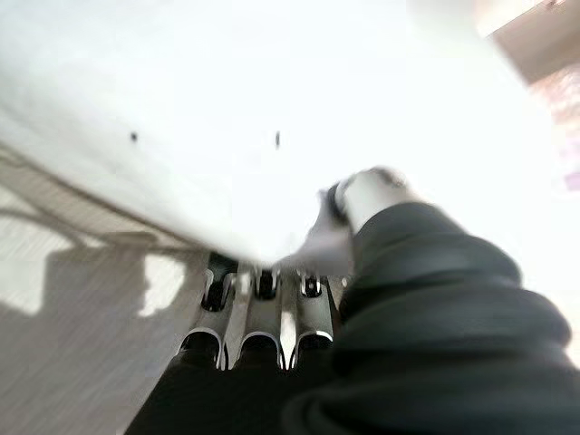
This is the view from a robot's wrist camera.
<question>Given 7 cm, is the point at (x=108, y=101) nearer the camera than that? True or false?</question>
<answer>False</answer>
